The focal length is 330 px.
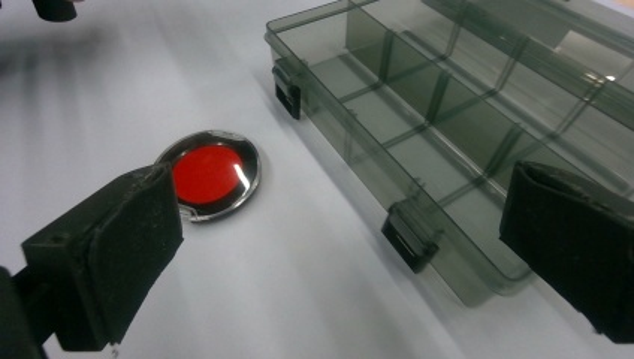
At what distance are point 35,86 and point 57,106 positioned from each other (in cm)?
3.8

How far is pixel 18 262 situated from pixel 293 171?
0.479 feet

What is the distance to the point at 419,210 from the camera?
0.437 feet

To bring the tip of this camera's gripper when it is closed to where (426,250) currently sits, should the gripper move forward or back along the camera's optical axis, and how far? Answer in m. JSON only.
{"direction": "forward", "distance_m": 0.021}

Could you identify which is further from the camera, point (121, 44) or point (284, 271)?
point (121, 44)

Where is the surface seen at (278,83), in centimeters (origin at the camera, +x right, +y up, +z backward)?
(-2.3, 6.0, -20.2)

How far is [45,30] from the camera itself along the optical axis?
29.2 cm

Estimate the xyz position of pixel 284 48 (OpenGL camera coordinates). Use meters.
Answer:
(-0.019, 0.077, -0.192)

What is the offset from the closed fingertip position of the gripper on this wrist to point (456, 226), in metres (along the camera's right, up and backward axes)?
(0.043, -0.011, -0.008)

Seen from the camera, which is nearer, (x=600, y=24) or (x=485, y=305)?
(x=485, y=305)

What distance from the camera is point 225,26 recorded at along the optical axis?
285 mm

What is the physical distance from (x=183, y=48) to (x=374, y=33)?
0.516 ft

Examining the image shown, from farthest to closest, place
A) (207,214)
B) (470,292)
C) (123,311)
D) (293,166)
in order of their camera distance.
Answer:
(293,166), (207,214), (470,292), (123,311)

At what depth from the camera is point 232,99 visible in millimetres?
227

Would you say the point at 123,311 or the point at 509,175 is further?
the point at 509,175

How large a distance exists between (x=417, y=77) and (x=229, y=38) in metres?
0.165

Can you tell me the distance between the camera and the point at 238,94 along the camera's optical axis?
0.755 ft

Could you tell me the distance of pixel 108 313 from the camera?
6.0 cm

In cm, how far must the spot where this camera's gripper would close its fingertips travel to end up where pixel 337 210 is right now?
6.1

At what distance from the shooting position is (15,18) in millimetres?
307

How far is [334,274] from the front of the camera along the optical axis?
0.502ft

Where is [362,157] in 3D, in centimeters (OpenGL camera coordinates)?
(2.3, 1.1, -16.4)

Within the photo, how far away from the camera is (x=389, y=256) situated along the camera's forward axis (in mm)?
157

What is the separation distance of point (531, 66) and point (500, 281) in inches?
6.01

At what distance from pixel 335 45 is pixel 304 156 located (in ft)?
0.334

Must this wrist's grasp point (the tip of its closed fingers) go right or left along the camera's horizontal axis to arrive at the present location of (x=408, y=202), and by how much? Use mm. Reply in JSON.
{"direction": "right", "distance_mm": 30}

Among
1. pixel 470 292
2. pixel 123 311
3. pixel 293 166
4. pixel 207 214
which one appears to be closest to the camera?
pixel 123 311
